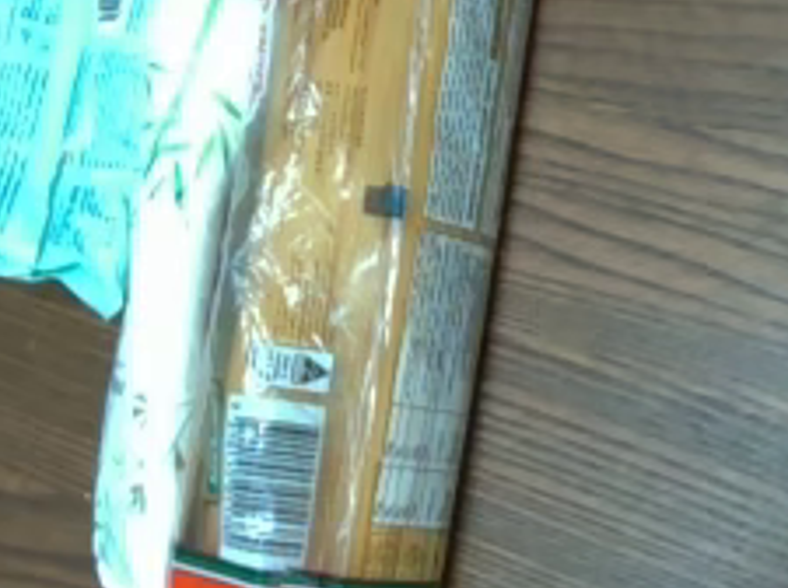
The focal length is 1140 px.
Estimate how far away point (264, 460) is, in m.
0.30
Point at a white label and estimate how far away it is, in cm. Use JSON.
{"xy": [439, 348], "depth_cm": 31.9}
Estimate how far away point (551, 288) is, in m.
0.34
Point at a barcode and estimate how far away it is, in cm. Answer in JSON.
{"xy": [267, 425], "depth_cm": 30.1}
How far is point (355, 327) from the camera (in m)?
0.31
